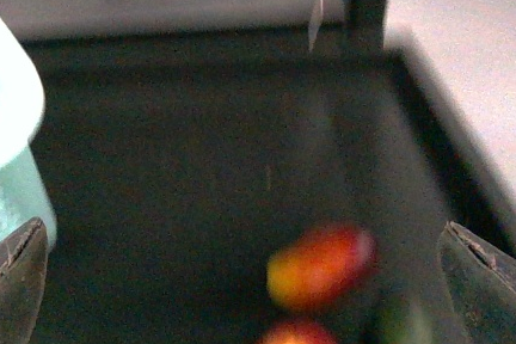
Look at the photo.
- Right or left: which way to slide the gripper toward the dark green fruit at pixel <400, 333>?
- right
- Quick check: fingertips to the dark green fruit at pixel <400, 333>, along the approach axis, how far, in metres?
- 0.194 meters
- Give the vertical distance between the gripper's pointing direction and the dark green fruit at pixel <400, 333> in the hand-mounted camera view. I need it in metres.
- down 0.291 meters
